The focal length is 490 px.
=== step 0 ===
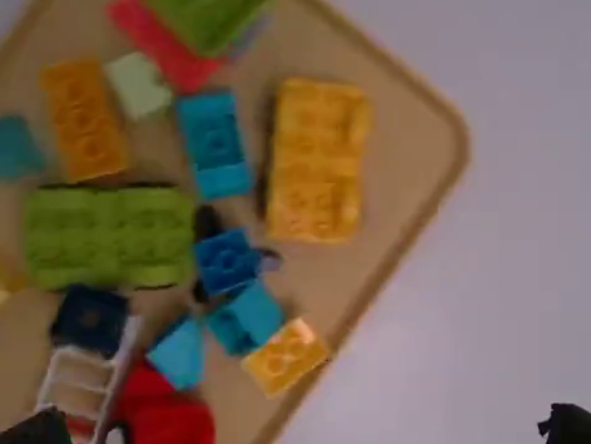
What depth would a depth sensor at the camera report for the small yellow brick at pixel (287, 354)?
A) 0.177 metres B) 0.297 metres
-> B) 0.297 metres
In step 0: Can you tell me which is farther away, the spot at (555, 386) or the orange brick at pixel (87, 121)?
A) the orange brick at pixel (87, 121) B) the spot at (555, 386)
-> B) the spot at (555, 386)
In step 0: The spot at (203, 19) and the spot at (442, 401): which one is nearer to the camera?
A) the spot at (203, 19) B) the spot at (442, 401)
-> A) the spot at (203, 19)
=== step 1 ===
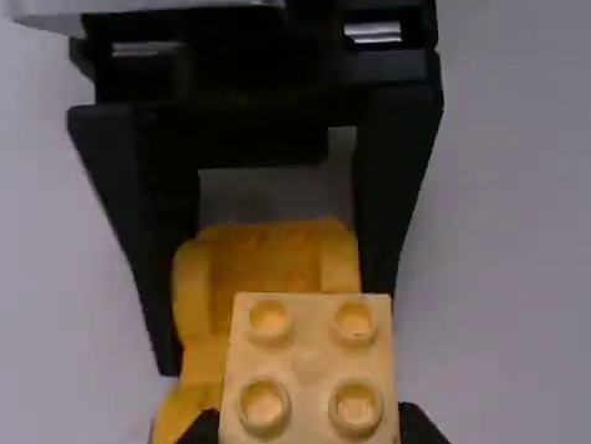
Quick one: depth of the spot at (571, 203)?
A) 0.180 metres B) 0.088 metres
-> A) 0.180 metres
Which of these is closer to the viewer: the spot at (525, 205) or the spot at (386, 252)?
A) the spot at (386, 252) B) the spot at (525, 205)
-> A) the spot at (386, 252)
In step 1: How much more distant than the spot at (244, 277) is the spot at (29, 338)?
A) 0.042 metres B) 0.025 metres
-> B) 0.025 metres
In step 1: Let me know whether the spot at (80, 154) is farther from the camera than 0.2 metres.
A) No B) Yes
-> A) No
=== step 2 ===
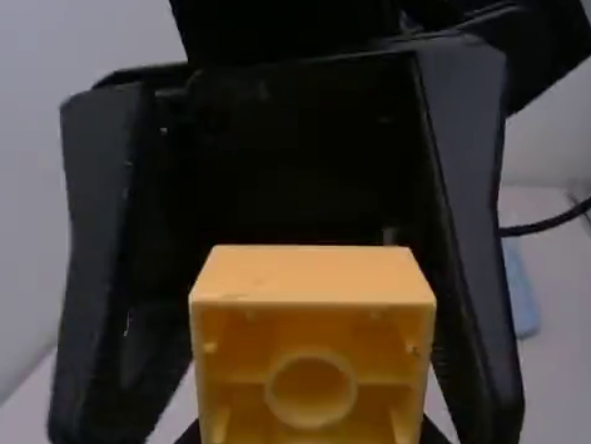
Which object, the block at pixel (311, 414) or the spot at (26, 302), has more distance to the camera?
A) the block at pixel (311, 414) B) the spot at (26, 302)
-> B) the spot at (26, 302)
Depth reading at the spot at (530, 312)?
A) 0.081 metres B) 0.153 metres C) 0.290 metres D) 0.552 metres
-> D) 0.552 metres
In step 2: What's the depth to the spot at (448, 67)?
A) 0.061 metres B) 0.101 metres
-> B) 0.101 metres
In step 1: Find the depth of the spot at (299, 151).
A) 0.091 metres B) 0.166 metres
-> B) 0.166 metres
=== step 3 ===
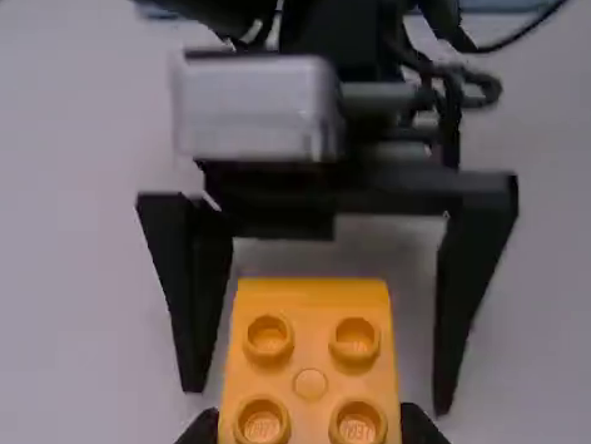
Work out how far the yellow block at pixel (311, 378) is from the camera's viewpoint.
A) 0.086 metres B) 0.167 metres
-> A) 0.086 metres
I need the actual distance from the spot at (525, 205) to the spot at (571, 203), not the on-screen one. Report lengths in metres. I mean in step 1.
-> 0.017 metres.
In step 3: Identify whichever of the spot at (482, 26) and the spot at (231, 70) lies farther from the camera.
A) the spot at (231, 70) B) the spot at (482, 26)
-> B) the spot at (482, 26)
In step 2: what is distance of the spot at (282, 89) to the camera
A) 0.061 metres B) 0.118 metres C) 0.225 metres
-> B) 0.118 metres
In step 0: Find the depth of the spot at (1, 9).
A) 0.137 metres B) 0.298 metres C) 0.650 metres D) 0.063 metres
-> B) 0.298 metres
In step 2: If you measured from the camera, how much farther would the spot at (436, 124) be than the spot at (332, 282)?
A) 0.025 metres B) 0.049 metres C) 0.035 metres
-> A) 0.025 metres
